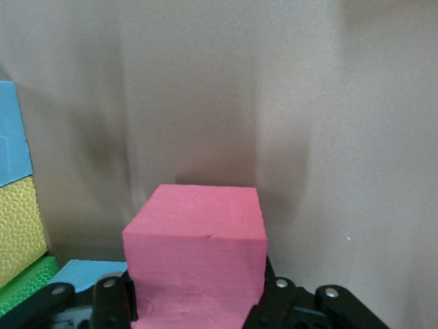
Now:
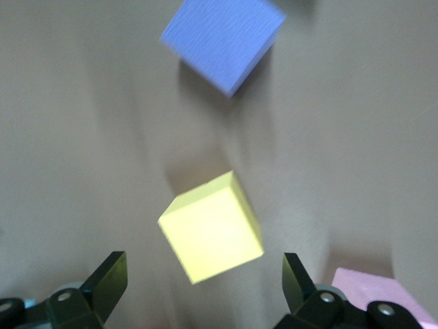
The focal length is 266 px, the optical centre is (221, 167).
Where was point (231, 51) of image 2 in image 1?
out of view
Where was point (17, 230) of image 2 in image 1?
out of view
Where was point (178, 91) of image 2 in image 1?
out of view
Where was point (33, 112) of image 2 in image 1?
out of view
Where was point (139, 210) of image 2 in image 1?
out of view
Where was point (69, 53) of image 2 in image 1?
out of view
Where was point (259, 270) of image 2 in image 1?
out of view
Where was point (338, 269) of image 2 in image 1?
out of view
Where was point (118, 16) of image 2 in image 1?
out of view
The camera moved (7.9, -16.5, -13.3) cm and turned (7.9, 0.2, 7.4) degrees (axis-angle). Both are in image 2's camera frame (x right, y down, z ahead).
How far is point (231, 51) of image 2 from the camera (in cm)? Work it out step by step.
Match in image 1: out of view, so can't triangulate
Depth ~ 17.8 cm
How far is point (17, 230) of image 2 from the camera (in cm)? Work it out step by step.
Match in image 1: out of view, so can't triangulate
Depth ~ 28.3 cm
